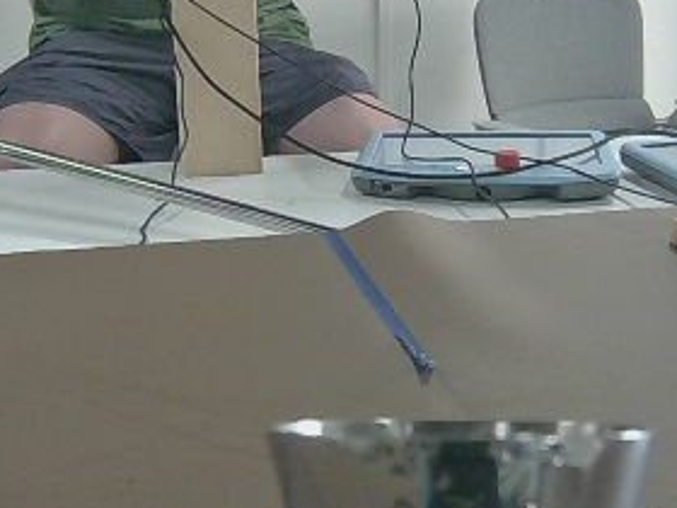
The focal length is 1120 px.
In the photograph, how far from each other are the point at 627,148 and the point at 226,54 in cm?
49.1

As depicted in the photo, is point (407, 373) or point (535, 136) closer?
point (407, 373)

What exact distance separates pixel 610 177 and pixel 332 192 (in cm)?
31.0

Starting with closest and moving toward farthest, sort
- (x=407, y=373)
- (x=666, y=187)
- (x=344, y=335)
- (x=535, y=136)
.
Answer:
(x=407, y=373) → (x=344, y=335) → (x=666, y=187) → (x=535, y=136)

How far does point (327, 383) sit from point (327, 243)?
0.740 feet

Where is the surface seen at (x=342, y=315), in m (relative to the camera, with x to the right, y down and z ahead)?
(0.002, 0.034, 0.620)

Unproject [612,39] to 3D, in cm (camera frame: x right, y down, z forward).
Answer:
(61.2, -47.7, 249.8)

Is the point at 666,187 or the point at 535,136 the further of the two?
the point at 535,136

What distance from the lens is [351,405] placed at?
20.04 inches

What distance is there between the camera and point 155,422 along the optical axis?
1.631 feet

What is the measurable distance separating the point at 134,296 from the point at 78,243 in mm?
464

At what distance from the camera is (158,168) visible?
140.9 centimetres

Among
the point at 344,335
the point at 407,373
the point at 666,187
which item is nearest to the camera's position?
the point at 407,373

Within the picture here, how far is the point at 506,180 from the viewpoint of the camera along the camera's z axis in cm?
121.4

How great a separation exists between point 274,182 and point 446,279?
678 millimetres

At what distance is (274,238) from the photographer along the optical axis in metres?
0.76

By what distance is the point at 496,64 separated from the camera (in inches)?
93.64

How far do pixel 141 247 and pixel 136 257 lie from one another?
23mm

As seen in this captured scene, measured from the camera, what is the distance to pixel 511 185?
1.21m

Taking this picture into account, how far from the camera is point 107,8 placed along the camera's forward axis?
1702mm

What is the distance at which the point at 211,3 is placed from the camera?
1304 millimetres

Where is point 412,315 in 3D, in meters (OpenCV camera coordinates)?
(0.041, 0.034, 0.618)
